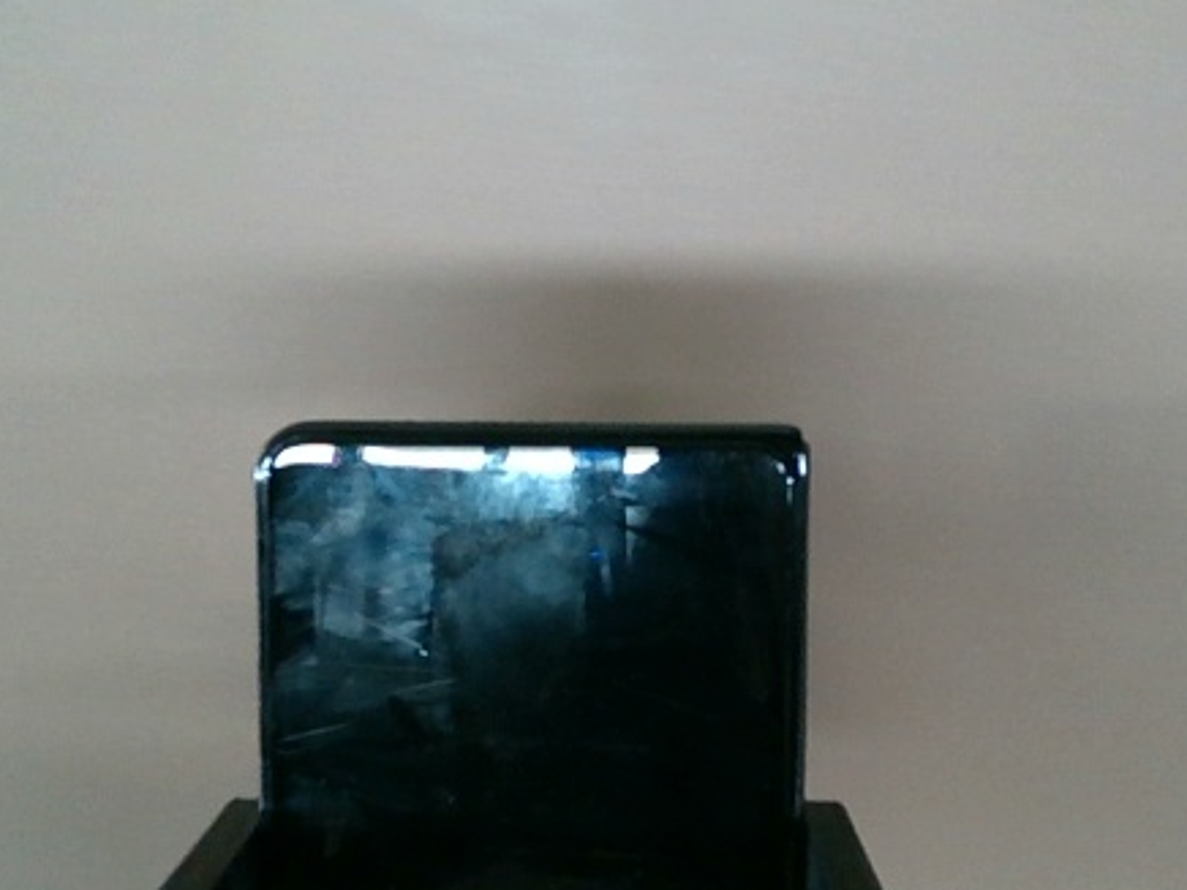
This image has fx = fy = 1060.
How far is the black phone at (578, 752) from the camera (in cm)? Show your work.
True size: about 6.9 cm
Endpoints: (262, 752), (801, 752)
Size in pixels = 801 - 262 = 539 px
Depth = focal length * true size / size in pixels = 1060 * 6.9 / 539 = 13.6 cm
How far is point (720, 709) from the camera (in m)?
0.133
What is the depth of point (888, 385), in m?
0.243
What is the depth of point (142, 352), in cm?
24.7
